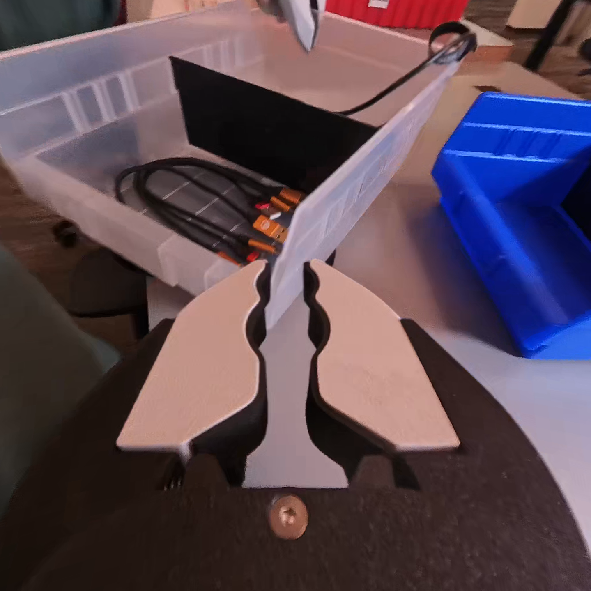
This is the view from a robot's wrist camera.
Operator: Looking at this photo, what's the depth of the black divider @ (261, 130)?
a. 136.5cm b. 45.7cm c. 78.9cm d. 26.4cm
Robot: d
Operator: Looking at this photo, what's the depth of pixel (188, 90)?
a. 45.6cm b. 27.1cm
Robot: b
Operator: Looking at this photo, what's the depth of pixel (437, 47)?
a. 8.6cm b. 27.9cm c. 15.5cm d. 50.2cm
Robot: b
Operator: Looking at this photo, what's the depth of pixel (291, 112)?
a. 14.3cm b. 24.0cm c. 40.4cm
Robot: b
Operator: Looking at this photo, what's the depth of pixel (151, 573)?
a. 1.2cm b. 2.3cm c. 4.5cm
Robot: c
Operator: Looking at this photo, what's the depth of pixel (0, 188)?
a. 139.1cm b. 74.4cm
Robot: a
